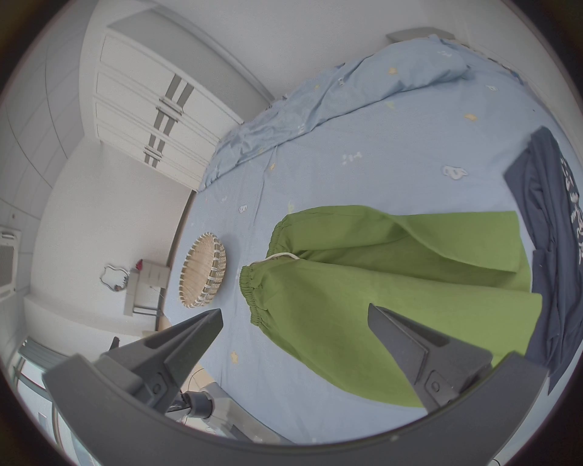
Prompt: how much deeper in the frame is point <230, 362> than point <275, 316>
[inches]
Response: Something like 3.9 in.

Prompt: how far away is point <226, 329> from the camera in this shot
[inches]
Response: 16.0 in.

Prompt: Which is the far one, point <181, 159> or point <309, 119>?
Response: That's point <181, 159>.

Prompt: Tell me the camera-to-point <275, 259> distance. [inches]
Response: Roughly 12.9 in.

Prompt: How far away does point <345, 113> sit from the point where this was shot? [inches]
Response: About 16.4 in.

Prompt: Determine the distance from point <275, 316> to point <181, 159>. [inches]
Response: I'd say 78.0 in.

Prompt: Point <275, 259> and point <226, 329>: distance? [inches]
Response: ~11.4 in

